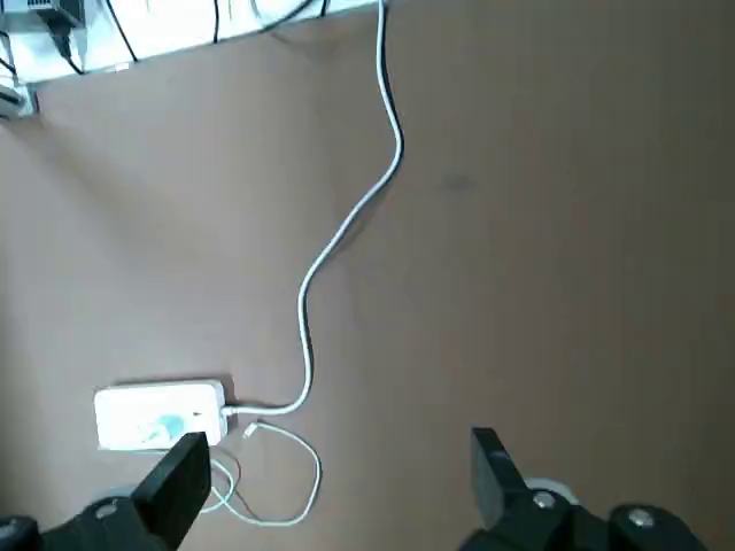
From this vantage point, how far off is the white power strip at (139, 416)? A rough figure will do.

approx. 25 in

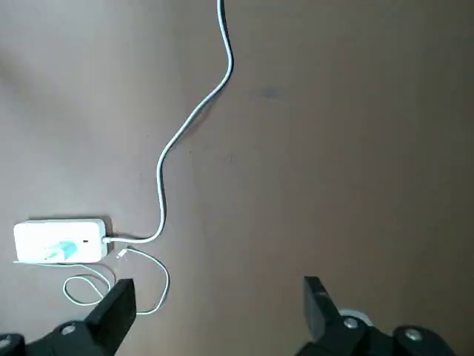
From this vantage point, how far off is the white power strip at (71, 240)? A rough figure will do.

approx. 23 in

